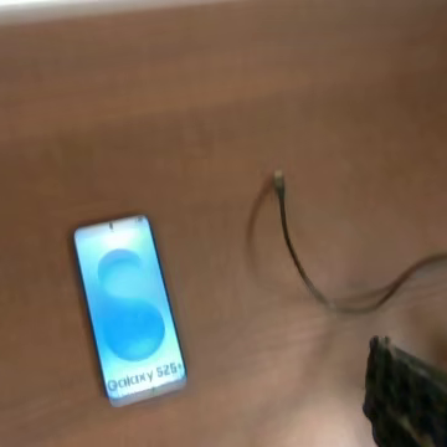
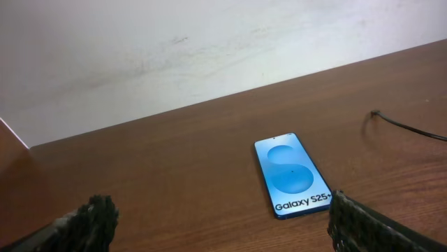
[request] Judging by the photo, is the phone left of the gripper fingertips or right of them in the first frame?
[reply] Left.
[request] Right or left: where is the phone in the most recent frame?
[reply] Right.
